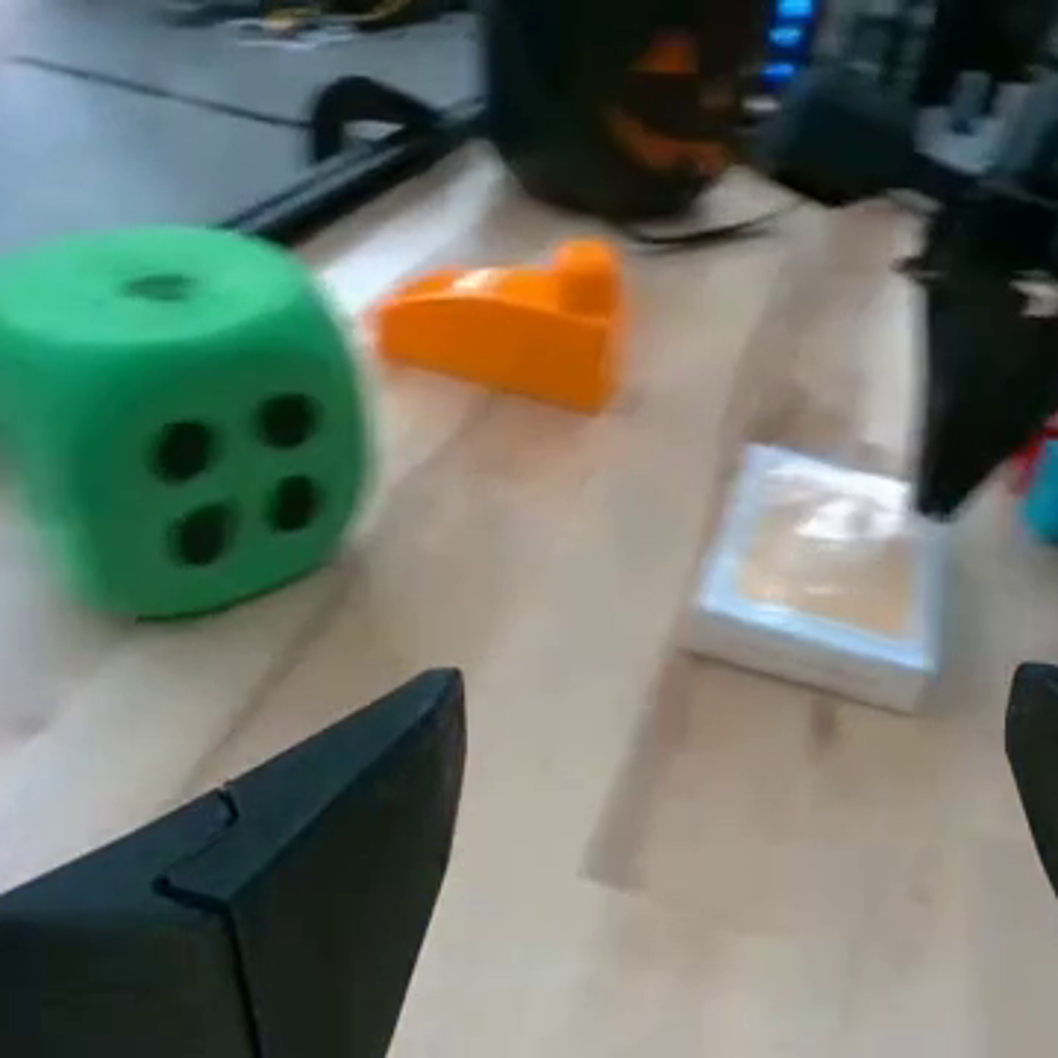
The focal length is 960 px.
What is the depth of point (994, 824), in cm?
23.8
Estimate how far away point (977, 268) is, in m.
0.266
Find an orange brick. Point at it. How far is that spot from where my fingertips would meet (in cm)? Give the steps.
Where the fingertips would meet: at (749, 704), depth ≈ 11.0 cm
Orange brick: at (506, 318), depth ≈ 34.7 cm
Forward = object depth - fingertip depth = 34.7 - 11.0 = 23.7 cm
Right of the fingertips ≈ -6.6 cm
Down from the fingertips ≈ -9.9 cm
Distance = √(forward² + right² + down²) = √(23.7² + (-6.6)² + (-9.9)²) = 26.5 cm
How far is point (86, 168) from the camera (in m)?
2.437
